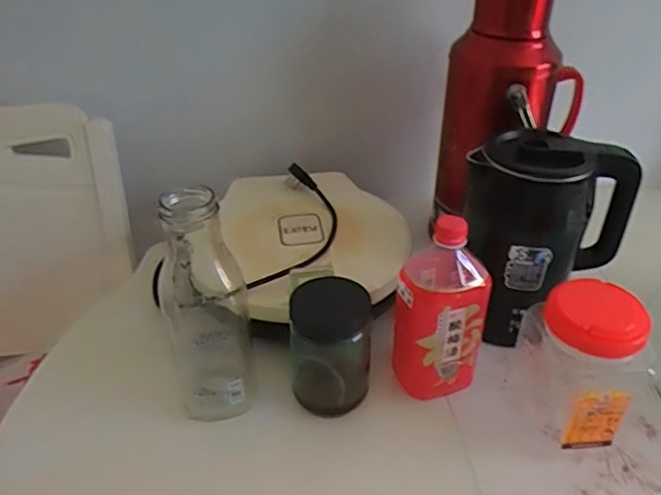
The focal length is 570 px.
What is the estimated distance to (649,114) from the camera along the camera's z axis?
1.060 metres

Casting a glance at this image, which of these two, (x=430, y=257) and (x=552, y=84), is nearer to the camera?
(x=430, y=257)

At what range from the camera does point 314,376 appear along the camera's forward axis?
0.635m

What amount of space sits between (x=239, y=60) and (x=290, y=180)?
209 mm

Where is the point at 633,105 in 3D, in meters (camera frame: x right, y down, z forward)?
(0.572, -0.268, 1.052)

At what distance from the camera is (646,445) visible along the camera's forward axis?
0.604 m

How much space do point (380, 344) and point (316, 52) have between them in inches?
15.32

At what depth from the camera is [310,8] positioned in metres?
0.641

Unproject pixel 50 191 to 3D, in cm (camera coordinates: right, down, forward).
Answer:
(-43.4, -8.7, 91.5)

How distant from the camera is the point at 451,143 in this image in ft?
2.780

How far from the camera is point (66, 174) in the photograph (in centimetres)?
91.4

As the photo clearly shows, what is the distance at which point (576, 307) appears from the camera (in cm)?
53.0

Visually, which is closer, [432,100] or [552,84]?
[552,84]

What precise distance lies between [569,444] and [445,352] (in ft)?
0.505

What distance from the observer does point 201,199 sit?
0.528 meters

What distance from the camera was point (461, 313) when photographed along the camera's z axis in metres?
0.578

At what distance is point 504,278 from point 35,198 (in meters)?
0.725

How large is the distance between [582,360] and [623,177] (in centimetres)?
22.6

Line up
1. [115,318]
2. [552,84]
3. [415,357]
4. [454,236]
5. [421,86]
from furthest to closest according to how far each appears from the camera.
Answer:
[421,86] > [552,84] > [115,318] > [415,357] > [454,236]

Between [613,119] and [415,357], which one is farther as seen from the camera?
[613,119]

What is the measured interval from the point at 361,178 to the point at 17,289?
0.693m

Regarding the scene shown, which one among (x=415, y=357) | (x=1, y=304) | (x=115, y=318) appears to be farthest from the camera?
(x=1, y=304)

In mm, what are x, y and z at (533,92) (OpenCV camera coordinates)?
(269, -205, 746)
